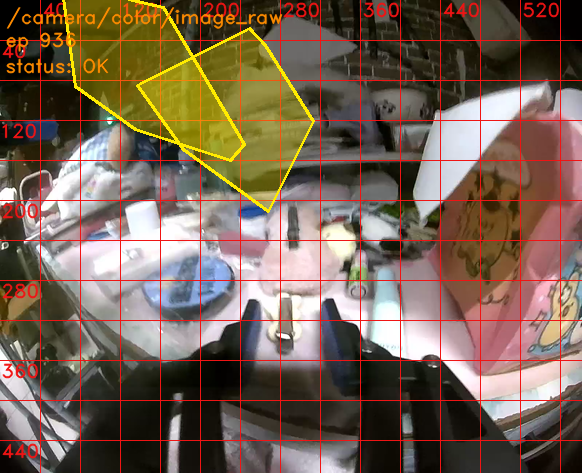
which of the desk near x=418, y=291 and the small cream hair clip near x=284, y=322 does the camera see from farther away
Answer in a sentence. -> Of the desk near x=418, y=291 and the small cream hair clip near x=284, y=322, the more distant from the viewpoint is the desk.
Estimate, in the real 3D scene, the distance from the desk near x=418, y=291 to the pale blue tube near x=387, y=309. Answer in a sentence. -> distance from the desk near x=418, y=291 to the pale blue tube near x=387, y=309 is roughly 5.0cm
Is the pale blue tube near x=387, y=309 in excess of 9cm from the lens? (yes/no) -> yes
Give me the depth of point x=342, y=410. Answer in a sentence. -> The estimated depth of point x=342, y=410 from the camera is 7.5cm.
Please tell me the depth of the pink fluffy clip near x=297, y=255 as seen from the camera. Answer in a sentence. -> From the viewpoint of this photo, the pink fluffy clip near x=297, y=255 is 14.5cm away.
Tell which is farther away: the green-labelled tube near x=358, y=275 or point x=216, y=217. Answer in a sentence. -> In terms of distance to the camera, between the green-labelled tube near x=358, y=275 and point x=216, y=217 the larger belongs to point x=216, y=217.
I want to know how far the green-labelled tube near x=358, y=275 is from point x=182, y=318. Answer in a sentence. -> A straight line from the green-labelled tube near x=358, y=275 to point x=182, y=318 would be 12.0cm long.
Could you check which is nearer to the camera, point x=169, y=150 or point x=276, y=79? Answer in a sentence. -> Of point x=169, y=150 and point x=276, y=79, the one in front from the camera's view is point x=169, y=150.
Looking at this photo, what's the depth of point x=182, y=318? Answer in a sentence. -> From where the picture was taken, point x=182, y=318 is about 12.1cm away.
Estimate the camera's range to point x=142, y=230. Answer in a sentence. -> Along the camera's viewing axis, point x=142, y=230 is 20.8cm out.
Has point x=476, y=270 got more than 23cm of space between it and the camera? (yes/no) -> no
